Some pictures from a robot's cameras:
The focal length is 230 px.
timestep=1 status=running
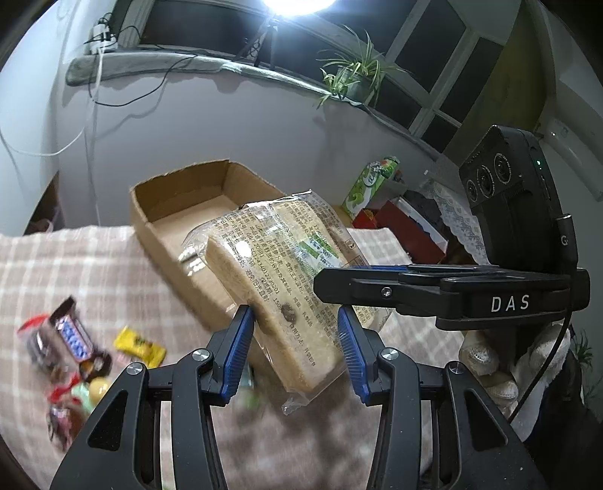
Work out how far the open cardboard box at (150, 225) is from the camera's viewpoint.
7 inches
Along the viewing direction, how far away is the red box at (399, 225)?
32 inches
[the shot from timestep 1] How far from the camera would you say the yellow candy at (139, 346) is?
6 inches
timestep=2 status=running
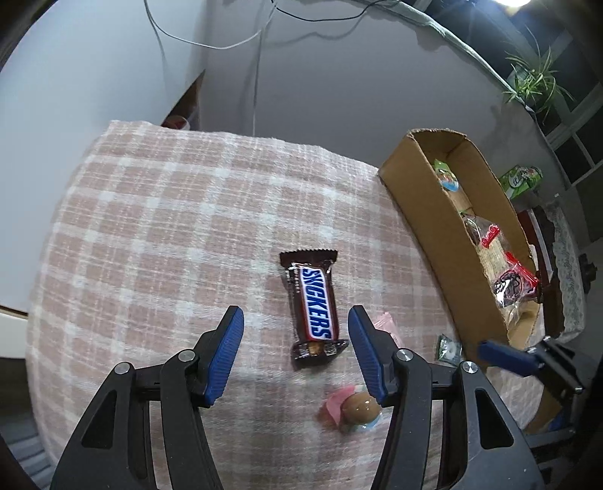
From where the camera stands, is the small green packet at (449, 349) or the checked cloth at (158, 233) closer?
the checked cloth
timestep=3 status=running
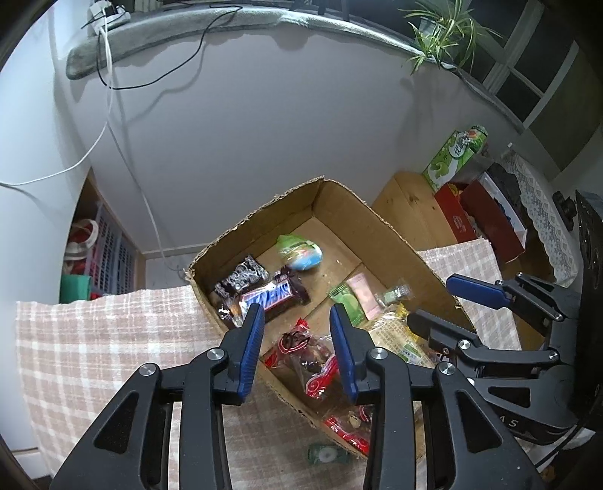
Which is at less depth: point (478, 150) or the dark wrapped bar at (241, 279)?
the dark wrapped bar at (241, 279)
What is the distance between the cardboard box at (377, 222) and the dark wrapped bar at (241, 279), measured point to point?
6 inches
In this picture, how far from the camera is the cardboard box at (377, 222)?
9 inches
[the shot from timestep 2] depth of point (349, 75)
17 inches
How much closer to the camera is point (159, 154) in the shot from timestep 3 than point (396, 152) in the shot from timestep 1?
16 inches
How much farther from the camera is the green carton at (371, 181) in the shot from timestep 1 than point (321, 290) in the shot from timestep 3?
25 inches
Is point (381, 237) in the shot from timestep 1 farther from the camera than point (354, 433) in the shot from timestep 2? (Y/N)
Y
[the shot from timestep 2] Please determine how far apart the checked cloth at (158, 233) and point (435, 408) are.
11 inches
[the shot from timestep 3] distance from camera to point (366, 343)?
3 inches
